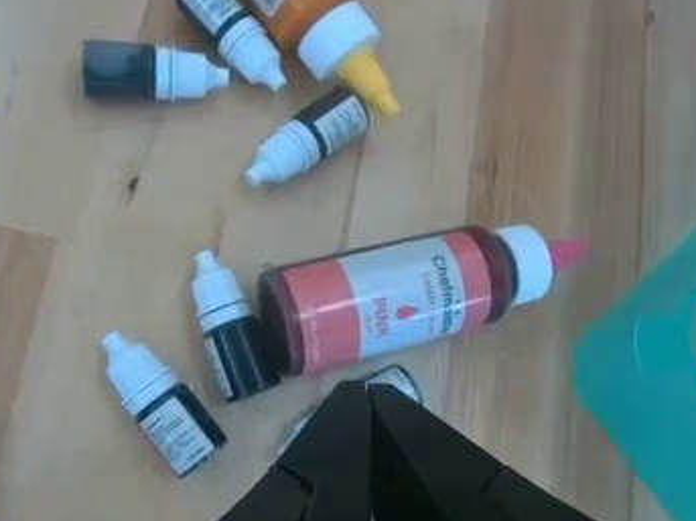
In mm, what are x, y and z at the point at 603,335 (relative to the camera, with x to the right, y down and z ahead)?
(89, 26, 235)

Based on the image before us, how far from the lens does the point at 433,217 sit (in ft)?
0.829

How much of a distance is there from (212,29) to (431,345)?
0.447ft

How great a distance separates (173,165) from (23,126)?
51 mm

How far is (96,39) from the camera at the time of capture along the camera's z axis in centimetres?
21.5

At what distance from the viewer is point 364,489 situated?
2.70 inches

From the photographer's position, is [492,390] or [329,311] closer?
[329,311]

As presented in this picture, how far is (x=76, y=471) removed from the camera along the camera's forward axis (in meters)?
0.192

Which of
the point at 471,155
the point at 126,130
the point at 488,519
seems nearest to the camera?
the point at 488,519

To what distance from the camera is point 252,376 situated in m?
0.200

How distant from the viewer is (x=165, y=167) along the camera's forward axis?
0.745ft

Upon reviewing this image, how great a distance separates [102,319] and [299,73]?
11.7 cm

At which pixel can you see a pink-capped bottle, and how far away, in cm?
(392, 301), 20.3 cm

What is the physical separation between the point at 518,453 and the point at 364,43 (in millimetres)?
155

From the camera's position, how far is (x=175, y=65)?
222 millimetres

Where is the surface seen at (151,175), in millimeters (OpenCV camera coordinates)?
(-68, -29, 225)

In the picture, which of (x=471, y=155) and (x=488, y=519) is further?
(x=471, y=155)

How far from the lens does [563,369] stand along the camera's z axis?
0.251 meters
